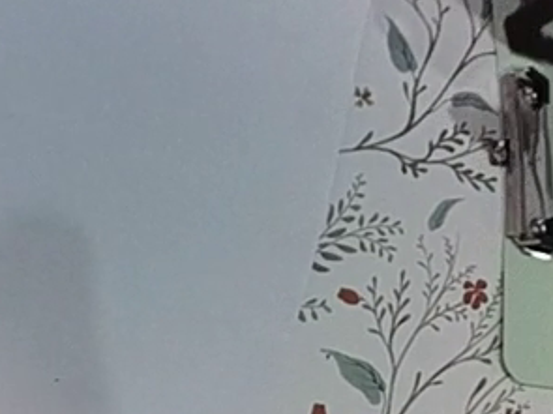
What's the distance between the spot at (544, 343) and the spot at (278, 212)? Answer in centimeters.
14.1 centimeters
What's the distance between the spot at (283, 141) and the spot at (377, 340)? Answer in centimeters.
9.2 centimeters
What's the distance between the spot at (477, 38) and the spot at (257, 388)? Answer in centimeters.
21.5 centimeters
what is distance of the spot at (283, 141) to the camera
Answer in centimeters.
27.2 centimeters
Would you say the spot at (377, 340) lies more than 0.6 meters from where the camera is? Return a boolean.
false
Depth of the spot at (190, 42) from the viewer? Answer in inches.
10.8 inches
